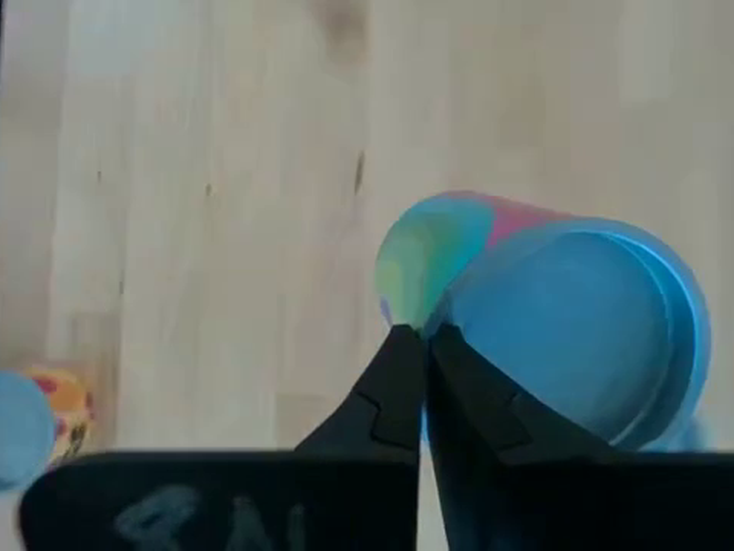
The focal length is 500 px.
1. Estimate the camera's range to the can at (557,345). I need it in metres.
0.115 m
2. How do the point at (539,306) and the point at (115,104) compare, which is closer to the camera?
The point at (539,306)
3. The point at (477,84) closer than 0.2 m to the lens? (Y/N)
N
4. please estimate depth for the point at (150,132)
I need it in metres.
0.294 m
5. Let me know the depth of the point at (227,242). I need it in metres.
0.283 m
6. What is the true 3D distance from the point at (430,508) to the can at (557,345)? I need it in metres.
0.179 m
7. Range to the point at (28,433)? I need it in metres.
0.259 m
